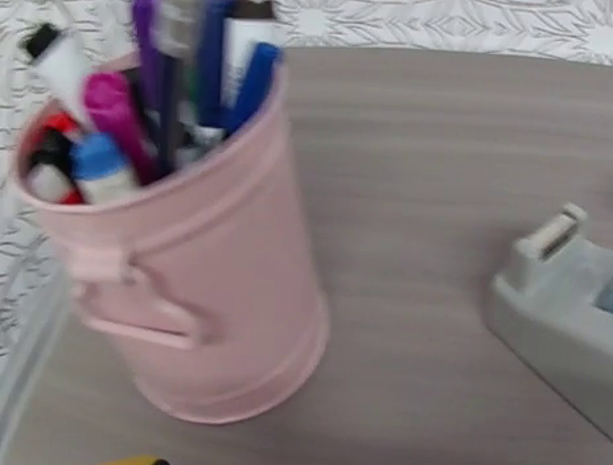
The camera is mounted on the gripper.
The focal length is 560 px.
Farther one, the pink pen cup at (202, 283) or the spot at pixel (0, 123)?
the spot at pixel (0, 123)
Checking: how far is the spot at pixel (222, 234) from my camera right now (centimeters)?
Approximately 15.0cm.
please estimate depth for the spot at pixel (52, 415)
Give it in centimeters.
Estimated at 21.7cm.
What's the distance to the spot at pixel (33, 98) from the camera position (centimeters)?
That's 31.4cm.
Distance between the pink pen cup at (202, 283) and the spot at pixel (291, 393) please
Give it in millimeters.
Roughly 77mm in a straight line.
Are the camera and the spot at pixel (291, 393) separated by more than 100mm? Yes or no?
yes
